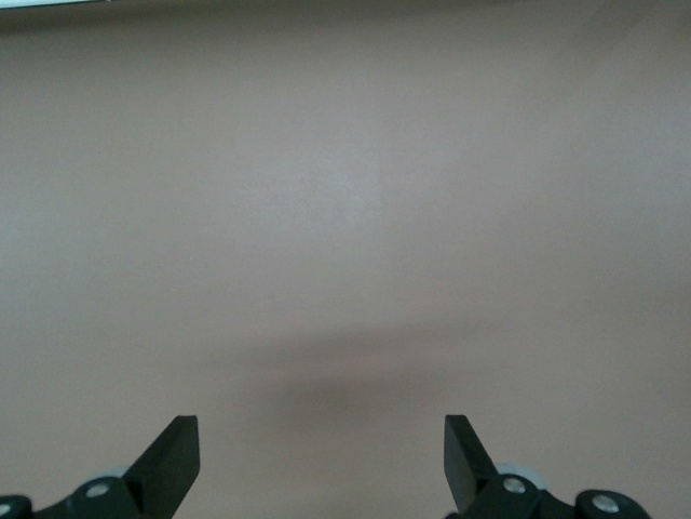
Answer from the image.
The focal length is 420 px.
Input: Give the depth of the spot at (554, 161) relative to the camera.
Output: Depth: 561 mm.
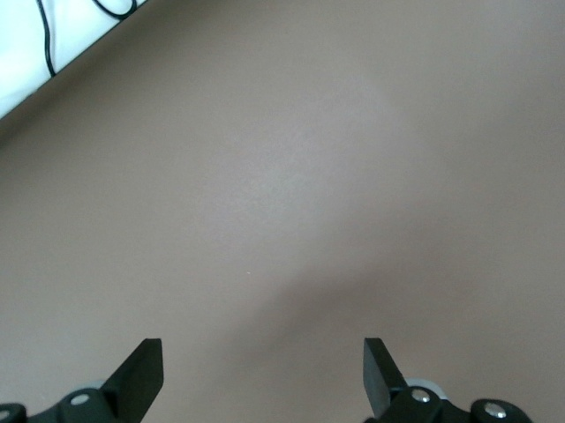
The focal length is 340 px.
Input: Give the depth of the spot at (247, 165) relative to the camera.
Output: Depth: 417 mm.
